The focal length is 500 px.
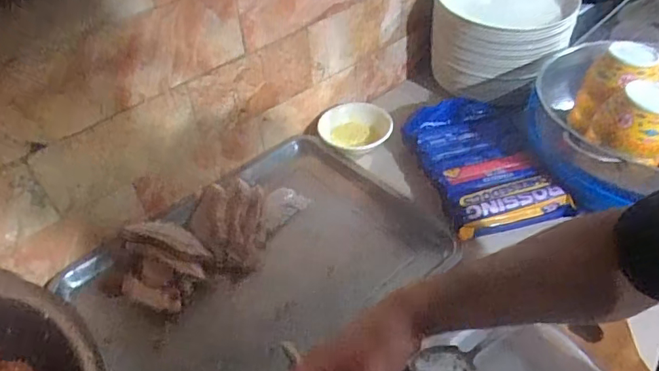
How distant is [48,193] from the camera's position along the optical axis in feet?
1.931

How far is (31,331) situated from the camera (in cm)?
53.6

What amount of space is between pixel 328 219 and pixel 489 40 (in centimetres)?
39.2

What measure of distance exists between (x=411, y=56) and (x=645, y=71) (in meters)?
0.392

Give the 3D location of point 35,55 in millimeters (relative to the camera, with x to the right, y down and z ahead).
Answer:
(-291, -129, 500)

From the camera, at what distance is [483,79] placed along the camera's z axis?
82.7 cm

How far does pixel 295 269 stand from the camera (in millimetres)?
644

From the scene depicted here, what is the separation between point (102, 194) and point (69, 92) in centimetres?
14.4

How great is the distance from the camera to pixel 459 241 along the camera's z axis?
650 millimetres

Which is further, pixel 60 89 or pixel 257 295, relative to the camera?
pixel 257 295

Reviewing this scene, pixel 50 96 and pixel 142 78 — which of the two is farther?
pixel 142 78

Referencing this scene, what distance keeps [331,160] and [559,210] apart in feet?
1.076

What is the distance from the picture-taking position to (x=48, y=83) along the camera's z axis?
521 millimetres

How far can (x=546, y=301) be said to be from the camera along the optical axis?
444 millimetres

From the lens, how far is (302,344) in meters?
0.579

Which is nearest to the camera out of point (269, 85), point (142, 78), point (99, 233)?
point (142, 78)

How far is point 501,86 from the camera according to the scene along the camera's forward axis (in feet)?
2.744

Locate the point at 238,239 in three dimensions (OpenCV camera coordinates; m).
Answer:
(-0.119, 0.071, 0.663)

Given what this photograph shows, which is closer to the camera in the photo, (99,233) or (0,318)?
(0,318)

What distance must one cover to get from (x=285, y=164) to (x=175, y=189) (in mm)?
163

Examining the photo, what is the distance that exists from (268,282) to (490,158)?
0.360 m

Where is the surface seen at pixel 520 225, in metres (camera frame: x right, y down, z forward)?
(0.252, 0.053, 0.666)

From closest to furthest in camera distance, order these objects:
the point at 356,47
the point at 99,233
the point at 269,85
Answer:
the point at 99,233
the point at 269,85
the point at 356,47
